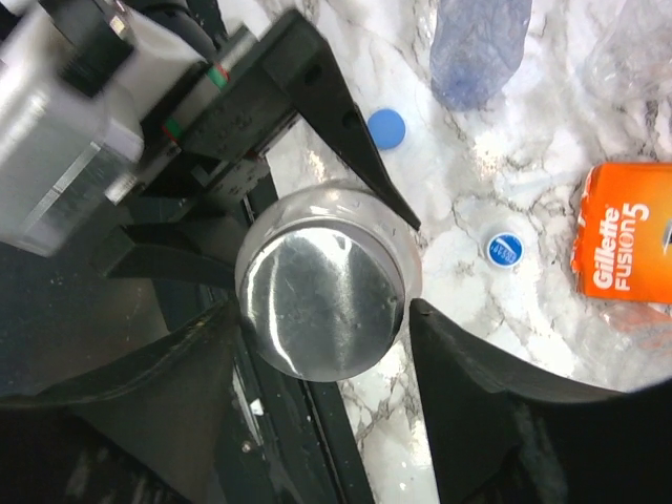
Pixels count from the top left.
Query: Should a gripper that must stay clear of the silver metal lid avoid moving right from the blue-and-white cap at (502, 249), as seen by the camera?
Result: no
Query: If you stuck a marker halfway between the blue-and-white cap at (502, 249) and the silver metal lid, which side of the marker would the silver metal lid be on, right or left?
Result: left
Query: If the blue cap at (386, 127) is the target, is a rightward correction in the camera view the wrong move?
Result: no
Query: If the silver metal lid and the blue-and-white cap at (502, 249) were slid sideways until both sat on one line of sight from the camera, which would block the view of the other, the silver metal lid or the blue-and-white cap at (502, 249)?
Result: the silver metal lid
